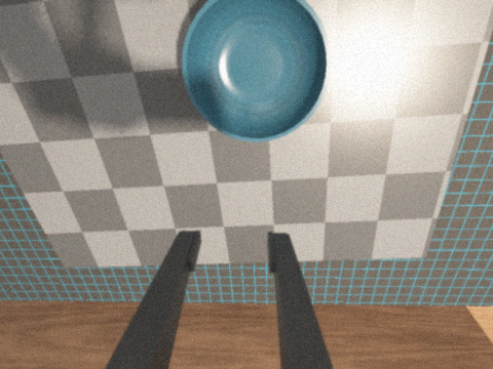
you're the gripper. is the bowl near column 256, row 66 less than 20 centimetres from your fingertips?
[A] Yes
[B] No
A
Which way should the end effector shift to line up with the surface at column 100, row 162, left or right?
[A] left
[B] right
A
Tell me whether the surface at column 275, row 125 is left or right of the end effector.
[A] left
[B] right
B
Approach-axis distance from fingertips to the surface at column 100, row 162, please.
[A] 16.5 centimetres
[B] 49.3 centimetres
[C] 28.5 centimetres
A
